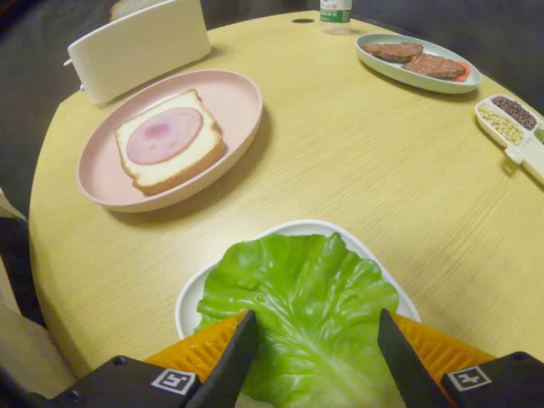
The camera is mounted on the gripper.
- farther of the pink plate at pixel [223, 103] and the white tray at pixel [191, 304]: the pink plate
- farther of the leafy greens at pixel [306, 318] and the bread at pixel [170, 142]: the bread
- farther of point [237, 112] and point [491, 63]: point [491, 63]
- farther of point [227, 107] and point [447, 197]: point [227, 107]
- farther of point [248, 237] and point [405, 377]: point [248, 237]
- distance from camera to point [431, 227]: 7 inches
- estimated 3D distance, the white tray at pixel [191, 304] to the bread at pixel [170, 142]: 6 inches
